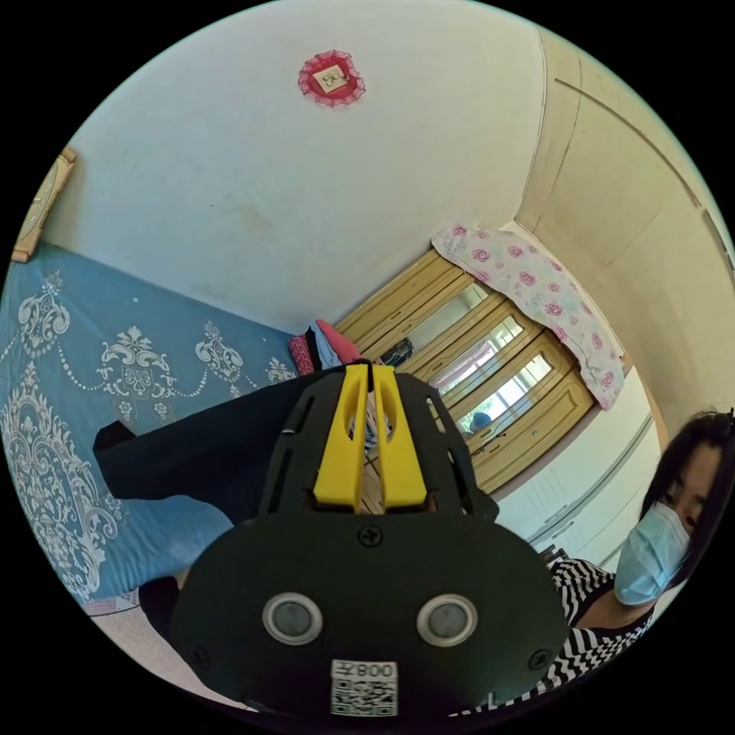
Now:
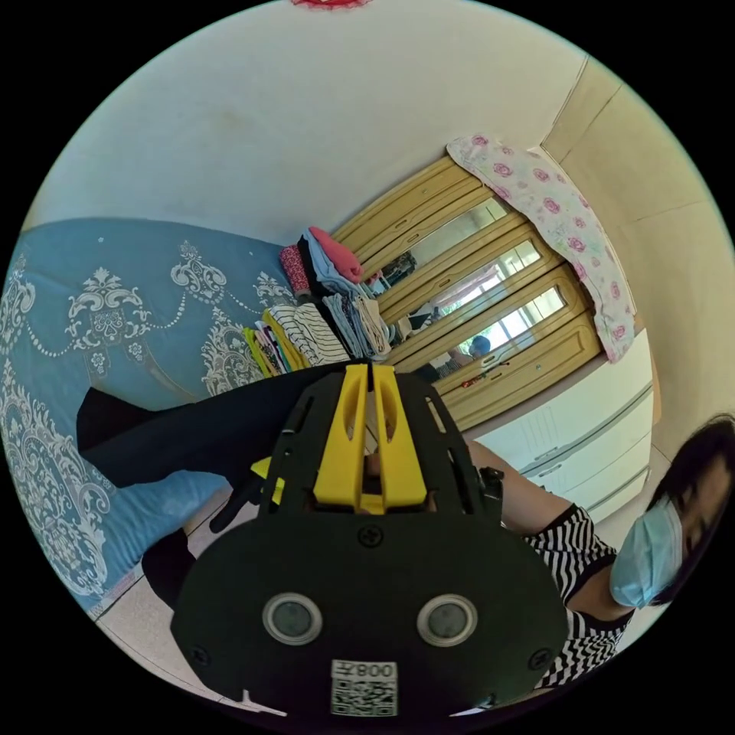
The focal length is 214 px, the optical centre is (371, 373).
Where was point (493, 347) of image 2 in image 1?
[488, 421]
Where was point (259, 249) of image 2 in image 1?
[271, 336]
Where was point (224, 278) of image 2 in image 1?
[241, 360]
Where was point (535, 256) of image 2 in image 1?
[519, 328]
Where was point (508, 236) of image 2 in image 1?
[493, 315]
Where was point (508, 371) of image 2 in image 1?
[506, 442]
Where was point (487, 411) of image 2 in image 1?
[489, 483]
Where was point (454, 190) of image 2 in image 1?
[440, 280]
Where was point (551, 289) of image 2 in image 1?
[538, 355]
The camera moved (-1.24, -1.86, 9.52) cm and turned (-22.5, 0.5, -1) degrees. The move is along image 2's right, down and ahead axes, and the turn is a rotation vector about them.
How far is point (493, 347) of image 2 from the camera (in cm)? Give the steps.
Match in image 1: (488, 421)
Lens distortion: too large to triangulate
Estimated depth ≈ 137.9 cm
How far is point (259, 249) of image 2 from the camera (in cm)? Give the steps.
Match in image 1: (271, 336)
Lens distortion: too large to triangulate
Estimated depth ≈ 103.0 cm
